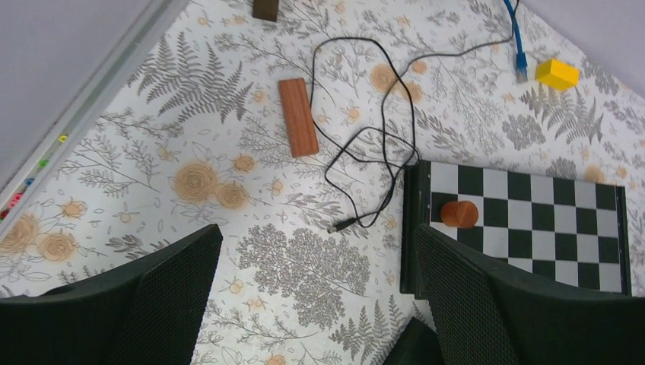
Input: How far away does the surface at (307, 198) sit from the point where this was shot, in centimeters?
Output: about 38.0cm
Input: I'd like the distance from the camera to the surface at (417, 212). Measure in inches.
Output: about 14.6in
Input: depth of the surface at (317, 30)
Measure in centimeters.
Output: about 40.8cm
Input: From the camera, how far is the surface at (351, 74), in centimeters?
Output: about 41.2cm
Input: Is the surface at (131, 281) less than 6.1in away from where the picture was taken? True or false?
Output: true
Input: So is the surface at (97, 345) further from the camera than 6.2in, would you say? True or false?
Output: false
